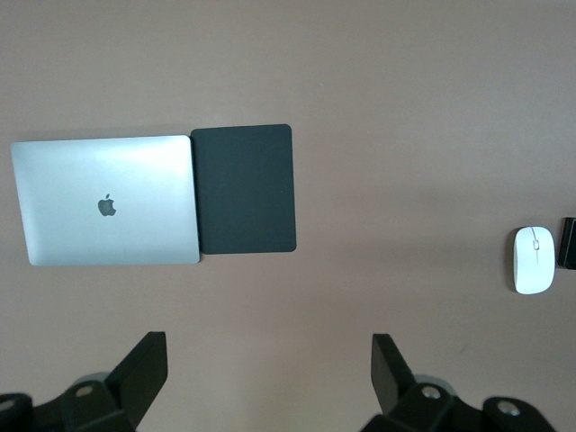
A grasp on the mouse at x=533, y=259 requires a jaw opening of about 2.5 in.
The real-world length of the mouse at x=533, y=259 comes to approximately 4.3 in.
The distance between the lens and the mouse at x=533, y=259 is 21.7 in.
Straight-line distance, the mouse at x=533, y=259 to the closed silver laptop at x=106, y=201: 27.5 in.
